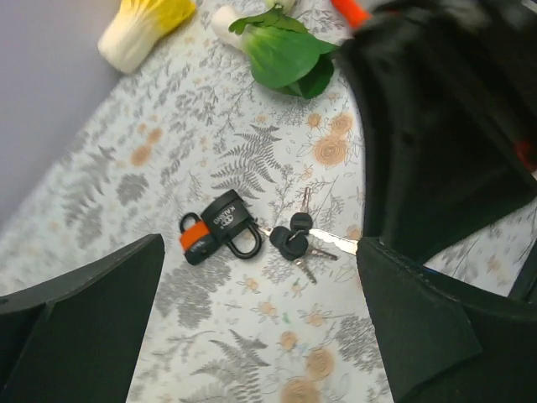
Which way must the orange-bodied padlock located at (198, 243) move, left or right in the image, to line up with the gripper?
right

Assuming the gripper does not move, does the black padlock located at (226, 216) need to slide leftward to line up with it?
nope

